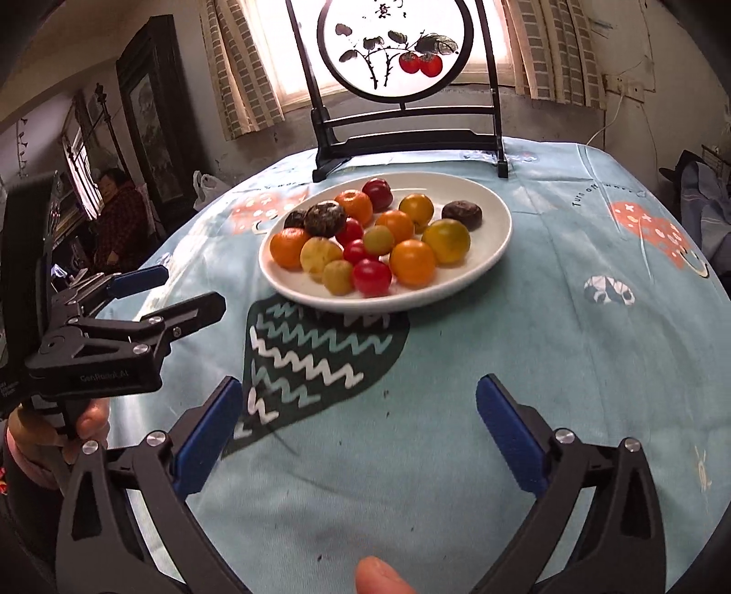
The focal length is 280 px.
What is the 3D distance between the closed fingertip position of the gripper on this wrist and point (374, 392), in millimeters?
51

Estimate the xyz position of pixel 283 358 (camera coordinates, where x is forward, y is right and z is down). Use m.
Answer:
(0.211, -0.061, 0.047)

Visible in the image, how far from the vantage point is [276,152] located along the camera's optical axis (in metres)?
1.247

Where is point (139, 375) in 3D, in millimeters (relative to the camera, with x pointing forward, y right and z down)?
(84, -90, 31)

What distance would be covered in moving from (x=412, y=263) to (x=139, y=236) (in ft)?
6.556

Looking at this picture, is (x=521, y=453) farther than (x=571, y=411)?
No

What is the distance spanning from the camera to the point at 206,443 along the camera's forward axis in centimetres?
7.3

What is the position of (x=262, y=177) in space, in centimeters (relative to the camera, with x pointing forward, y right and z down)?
(61.0, -24.2, -29.4)

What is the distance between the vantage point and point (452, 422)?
0.473 ft

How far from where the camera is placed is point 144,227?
1.452m

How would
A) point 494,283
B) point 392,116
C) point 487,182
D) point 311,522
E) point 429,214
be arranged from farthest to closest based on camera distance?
point 392,116
point 487,182
point 429,214
point 494,283
point 311,522

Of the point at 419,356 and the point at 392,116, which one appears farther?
the point at 392,116

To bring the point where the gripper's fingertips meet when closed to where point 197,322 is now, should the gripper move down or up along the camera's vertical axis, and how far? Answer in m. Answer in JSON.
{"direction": "up", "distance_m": 0.024}

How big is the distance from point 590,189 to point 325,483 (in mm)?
466

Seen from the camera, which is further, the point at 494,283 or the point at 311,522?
the point at 494,283

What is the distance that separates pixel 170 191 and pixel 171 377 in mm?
1749

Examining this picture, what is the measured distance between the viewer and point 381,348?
197 mm

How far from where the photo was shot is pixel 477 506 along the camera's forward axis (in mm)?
104

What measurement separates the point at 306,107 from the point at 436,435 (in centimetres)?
133.5

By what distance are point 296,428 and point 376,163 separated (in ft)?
1.638

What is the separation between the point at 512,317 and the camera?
18.7 cm

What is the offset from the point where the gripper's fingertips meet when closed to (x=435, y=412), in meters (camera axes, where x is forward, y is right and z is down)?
(0.023, 0.042, 0.031)

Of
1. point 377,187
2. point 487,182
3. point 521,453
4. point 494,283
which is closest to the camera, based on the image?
point 521,453

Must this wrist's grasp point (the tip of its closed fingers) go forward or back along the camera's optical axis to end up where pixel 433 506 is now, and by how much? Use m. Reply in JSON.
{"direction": "back", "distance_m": 0.018}

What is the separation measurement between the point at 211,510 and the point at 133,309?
13.53 inches

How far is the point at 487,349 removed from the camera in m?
0.174

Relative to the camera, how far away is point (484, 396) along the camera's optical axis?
0.105 metres
